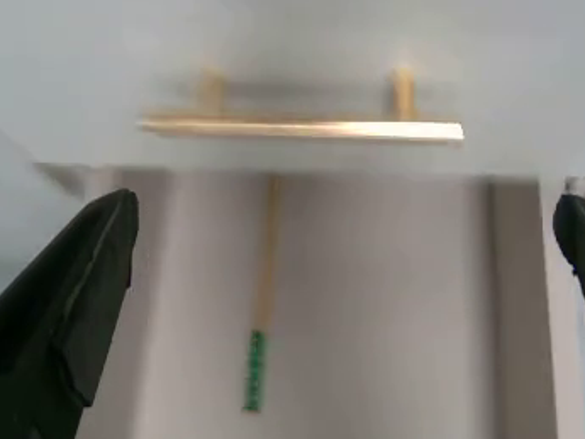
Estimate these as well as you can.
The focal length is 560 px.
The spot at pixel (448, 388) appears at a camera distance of 48.4 cm.
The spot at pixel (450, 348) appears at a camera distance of 49.5 cm.
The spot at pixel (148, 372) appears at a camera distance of 51.4 cm.
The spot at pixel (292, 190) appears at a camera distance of 56.3 cm.
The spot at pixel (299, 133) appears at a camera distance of 27.0 cm.
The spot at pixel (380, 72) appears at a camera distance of 23.6 cm.
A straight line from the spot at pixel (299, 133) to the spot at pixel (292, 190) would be 29.3 cm long.
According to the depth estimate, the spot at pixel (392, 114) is 27.1 cm from the camera.
